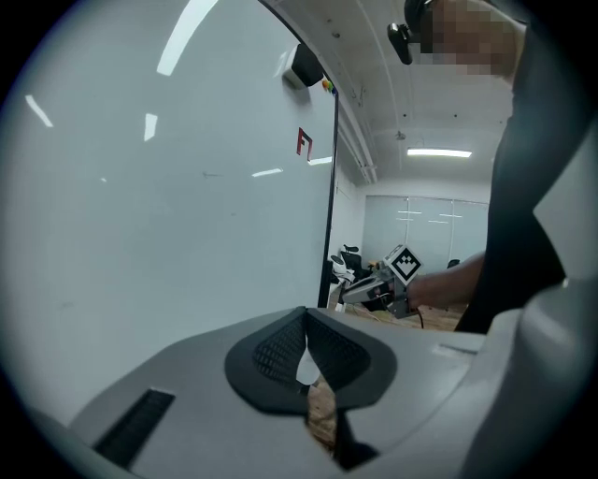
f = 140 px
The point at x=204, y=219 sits 4.9 in from the camera.
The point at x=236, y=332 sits 2.6 in from the camera.
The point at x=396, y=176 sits 117.0 in from the camera.
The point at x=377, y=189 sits 128.1 in from the camera.
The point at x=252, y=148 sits 6.2 in from the camera.
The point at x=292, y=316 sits 3.5 in from the camera.
